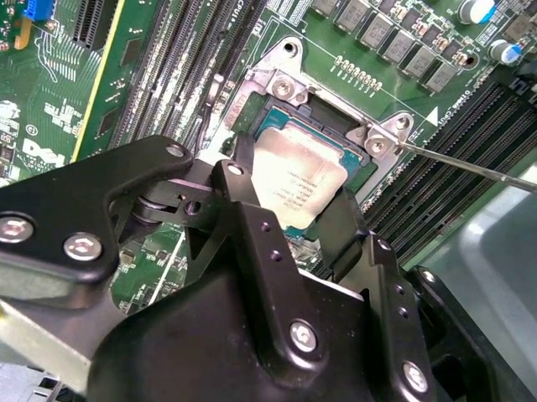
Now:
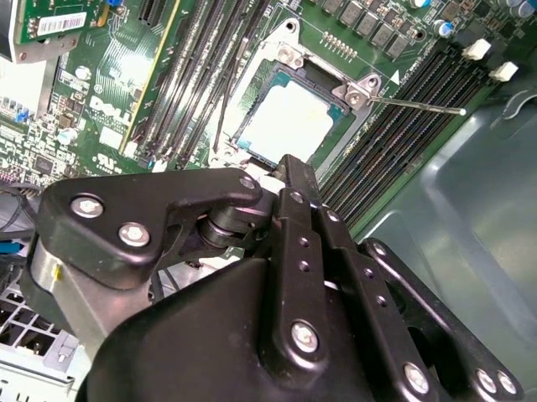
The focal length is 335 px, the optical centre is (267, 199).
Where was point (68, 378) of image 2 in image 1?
out of view
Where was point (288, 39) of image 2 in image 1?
[286, 66]
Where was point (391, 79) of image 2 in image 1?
[427, 118]
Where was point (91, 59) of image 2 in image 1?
[18, 91]
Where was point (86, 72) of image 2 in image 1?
[11, 108]
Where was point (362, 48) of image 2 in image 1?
[388, 78]
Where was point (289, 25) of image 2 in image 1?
[287, 47]
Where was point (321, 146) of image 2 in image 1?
[332, 202]
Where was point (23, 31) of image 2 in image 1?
out of view
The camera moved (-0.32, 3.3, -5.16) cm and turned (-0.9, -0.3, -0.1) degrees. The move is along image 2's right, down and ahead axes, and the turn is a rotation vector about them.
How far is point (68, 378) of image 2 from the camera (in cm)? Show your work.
Match in image 1: out of view, so can't triangulate
Estimated depth ≈ 23.2 cm
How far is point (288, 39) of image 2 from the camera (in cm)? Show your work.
Match in image 1: (286, 66)
Lens distortion: small
Corrected for the turn = (286, 66) rotated by (0.9, 0.3, 0.1) degrees = (288, 60)
Shift in y = 60 − 39 = 21 px
Pixels from centre = 60 − 199 = -139 px
Depth = (focal length × move down − pixels from centre × move ahead) ÷ shift = (335 × 3.3 − (-139) × (-5.16)) ÷ 21 = (1105.5 − 717.24) ÷ 21 = 388.26 ÷ 21 = 18.5 cm
